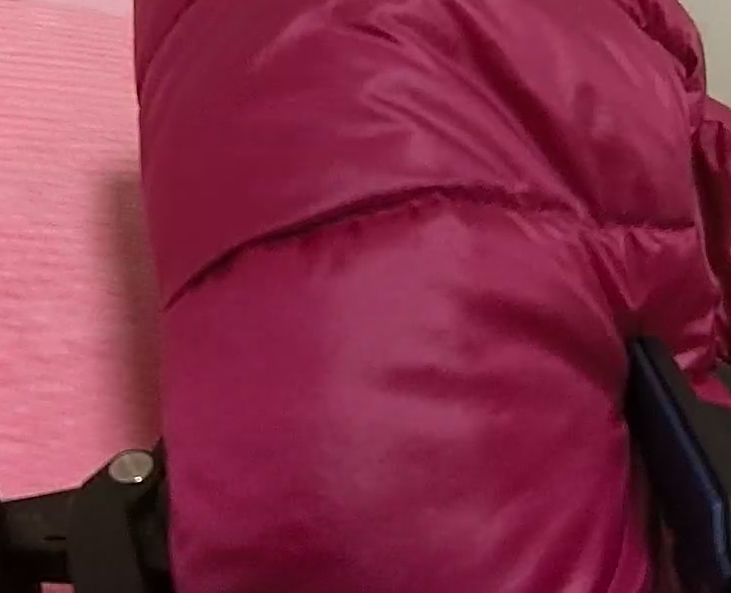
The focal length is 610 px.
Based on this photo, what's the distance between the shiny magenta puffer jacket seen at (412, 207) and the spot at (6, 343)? about 14.0 cm
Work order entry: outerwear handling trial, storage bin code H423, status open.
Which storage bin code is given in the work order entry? Bin code H423
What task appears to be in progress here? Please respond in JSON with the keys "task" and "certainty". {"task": "handling or moving a padded garment with a gripper", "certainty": "moderate"}
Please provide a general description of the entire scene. A glossy, deep pink quilted garment fills most of the view, with a curved seam running across it. A pink, finely ridged surface lies to the left, and dark mechanical parts are visible at the lower left and lower right. A small pale area appears in the upper right corner.
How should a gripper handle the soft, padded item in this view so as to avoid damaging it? It should grasp a fold of the fabric gently and avoid dragging or snagging the stitched seams.
